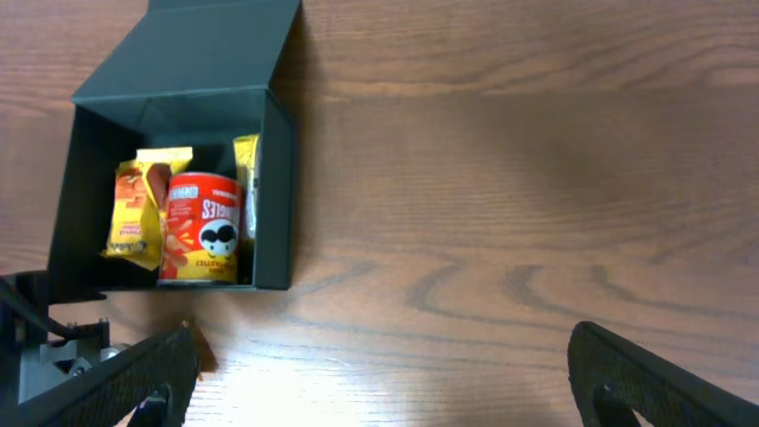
How far forward is the lid at (x=202, y=46), measured from the fingertips along where the gripper points? Tell me briefly. 34.4 centimetres forward.
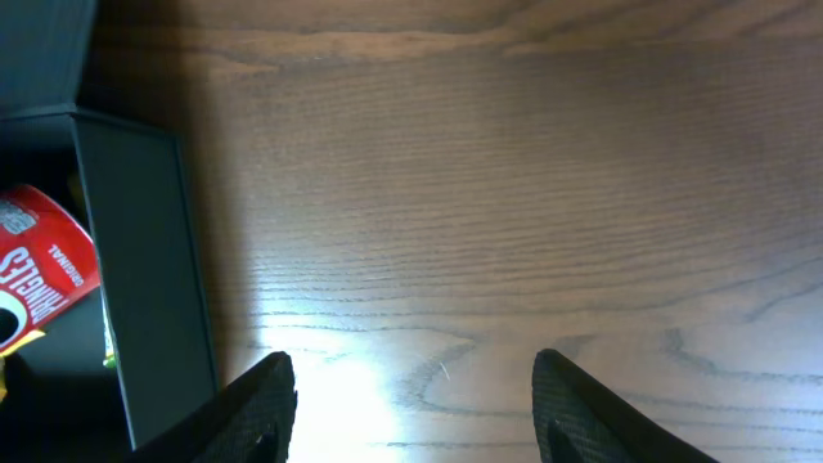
How far forward is the lid at (x=46, y=26), measured from the fingertips along where the gripper points? Tell me briefly. 13.9 centimetres forward.
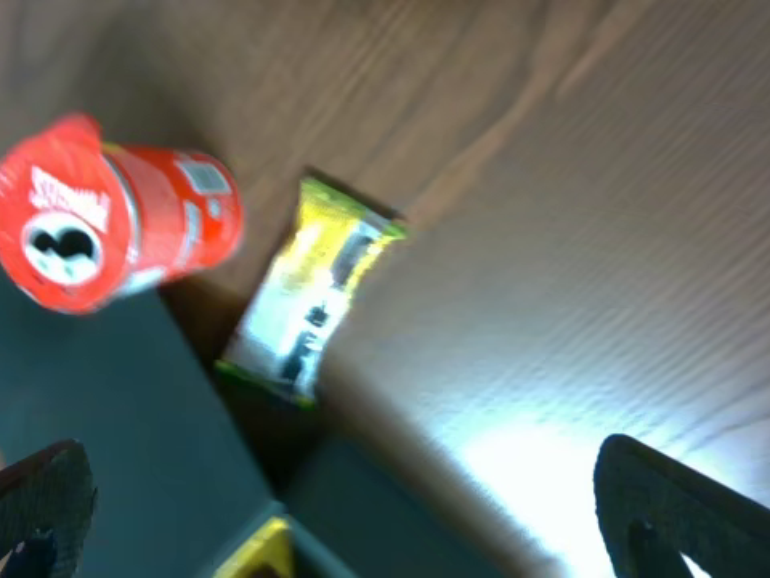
How far forward is the can at (x=117, y=217), measured from the fingertips along where the gripper points? Tell me briefly. 12.1 centimetres forward.
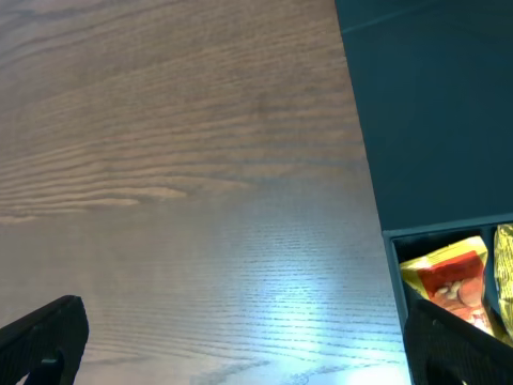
How far forward is the lid at (x=467, y=74), measured from the fingertips along where the gripper points? Tell me briefly. 18.5 centimetres forward.
